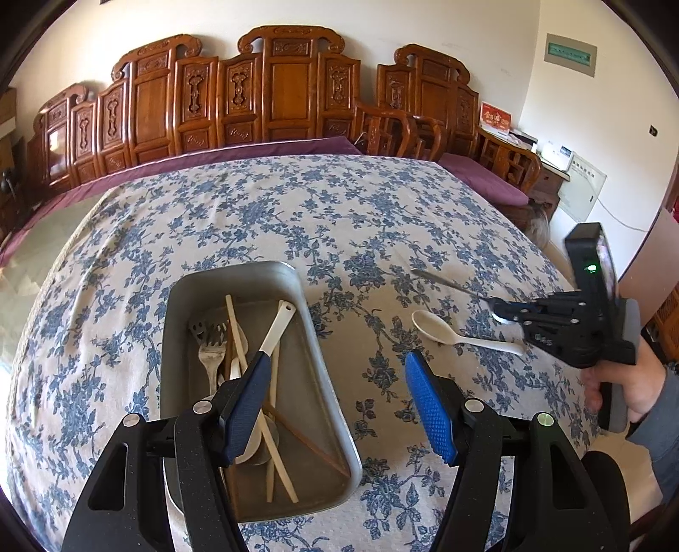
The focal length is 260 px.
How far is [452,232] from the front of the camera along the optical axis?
0.42m

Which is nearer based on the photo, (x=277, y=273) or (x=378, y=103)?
(x=277, y=273)

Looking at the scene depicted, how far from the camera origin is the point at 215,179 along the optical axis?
486mm

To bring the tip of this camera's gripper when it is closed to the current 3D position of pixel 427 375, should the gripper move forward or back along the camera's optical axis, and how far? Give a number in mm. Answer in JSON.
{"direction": "back", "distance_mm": 33}

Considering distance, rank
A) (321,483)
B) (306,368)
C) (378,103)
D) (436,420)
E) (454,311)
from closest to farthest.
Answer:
(436,420), (321,483), (306,368), (454,311), (378,103)

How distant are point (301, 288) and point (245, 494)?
17.8 cm

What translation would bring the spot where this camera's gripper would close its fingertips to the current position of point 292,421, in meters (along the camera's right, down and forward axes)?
(-0.038, 0.073, 0.062)

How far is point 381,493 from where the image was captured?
6.08 inches

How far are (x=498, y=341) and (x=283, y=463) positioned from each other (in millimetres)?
267

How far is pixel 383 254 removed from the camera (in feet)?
1.17

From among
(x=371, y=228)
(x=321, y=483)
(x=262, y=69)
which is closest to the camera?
(x=321, y=483)

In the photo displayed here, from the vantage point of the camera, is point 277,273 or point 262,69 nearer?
point 277,273

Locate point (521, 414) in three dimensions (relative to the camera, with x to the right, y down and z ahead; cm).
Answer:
(19.2, 13.2, 20.2)

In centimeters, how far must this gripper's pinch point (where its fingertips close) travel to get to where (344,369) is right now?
10.8

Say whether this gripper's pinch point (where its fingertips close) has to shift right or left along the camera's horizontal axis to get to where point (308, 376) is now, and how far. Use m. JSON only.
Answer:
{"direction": "left", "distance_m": 0.027}

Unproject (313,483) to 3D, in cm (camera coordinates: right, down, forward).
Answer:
(-1.9, 14.7, 15.7)

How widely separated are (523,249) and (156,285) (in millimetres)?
633

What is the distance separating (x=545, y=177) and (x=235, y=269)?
1755 millimetres

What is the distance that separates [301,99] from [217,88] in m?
0.42

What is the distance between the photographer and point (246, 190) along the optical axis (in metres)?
0.45

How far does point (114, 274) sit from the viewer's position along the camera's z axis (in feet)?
0.90

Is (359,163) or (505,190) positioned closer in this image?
(359,163)

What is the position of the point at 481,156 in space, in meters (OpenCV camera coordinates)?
(0.882, -0.821, 1.292)

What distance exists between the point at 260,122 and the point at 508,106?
1.71 m

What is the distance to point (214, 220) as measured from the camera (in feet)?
1.23

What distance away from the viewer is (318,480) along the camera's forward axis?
16.0cm

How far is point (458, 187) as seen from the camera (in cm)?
60.1
